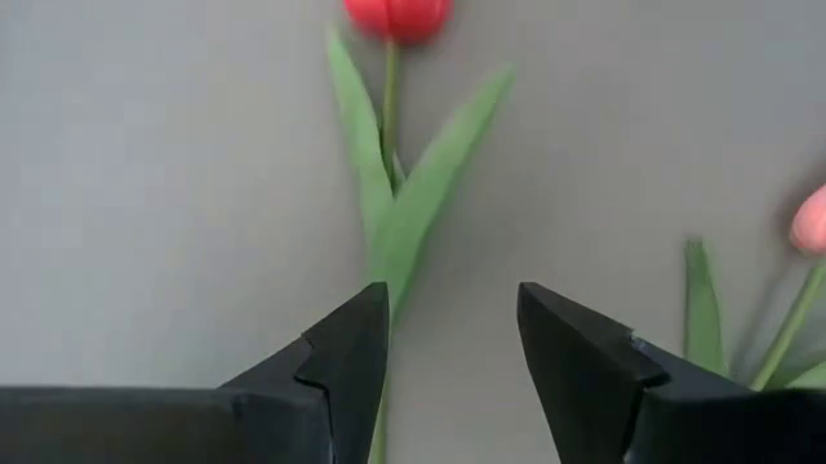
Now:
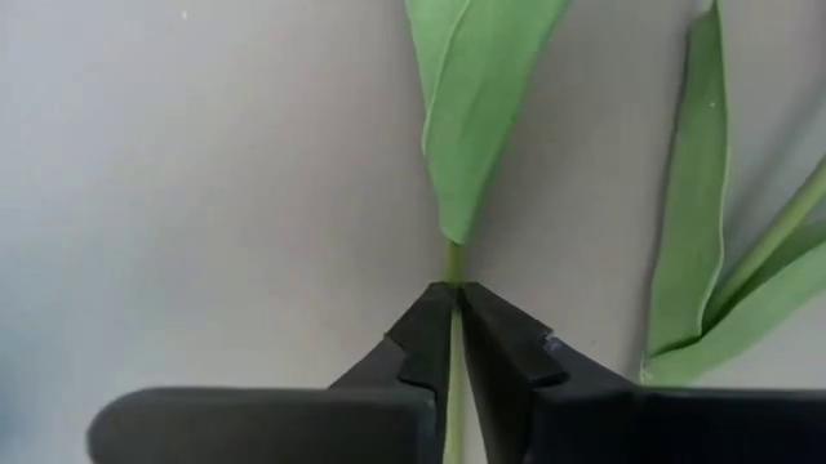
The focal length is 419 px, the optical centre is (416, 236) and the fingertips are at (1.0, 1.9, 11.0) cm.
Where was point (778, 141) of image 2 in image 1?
[758, 306]
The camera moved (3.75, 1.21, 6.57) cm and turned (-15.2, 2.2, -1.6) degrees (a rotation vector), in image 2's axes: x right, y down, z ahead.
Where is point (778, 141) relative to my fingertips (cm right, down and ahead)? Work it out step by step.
Same point in image 1: (758, 306)
Lens distortion: small
Corrected for the turn = (758, 306) rotated by (15.2, -2.2, 1.6) degrees = (728, 203)
Disparity in y = 203 - 141 = 62 px
Pixels from centre = 203 - 236 = -33 px
Depth = (focal length × move down - pixels from centre × move ahead) / disparity = (419 × 1.21 - (-33) × 6.57) / 62 = (506.99 - (-216.81)) / 62 = 723.8 / 62 = 11.7 cm
Right of the camera ≈ 10.3 cm
Down from the camera ≈ -2.7 cm
Offset = (right, down, depth) - fingertips = (10.3, -2.7, 11.7) - (1.0, 1.9, 11.0) = (9.3, -4.6, 0.7) cm
Would the fingertips close on that exact spot? no
